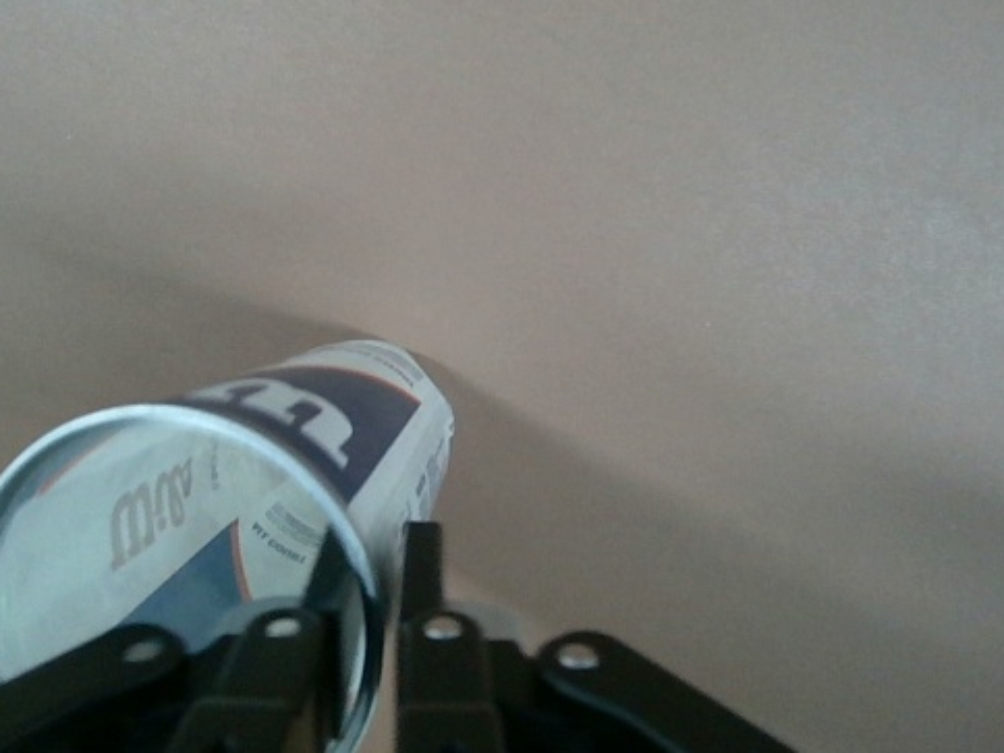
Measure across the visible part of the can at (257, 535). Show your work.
Real span: about 7.8 cm
Edges: (0, 476), (396, 567)
Span in the image = sqrt((396 - 0)^2 + (567 - 476)^2) = 406 px
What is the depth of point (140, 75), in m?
0.338
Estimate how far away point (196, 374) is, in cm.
34.9
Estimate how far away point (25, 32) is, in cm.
34.2
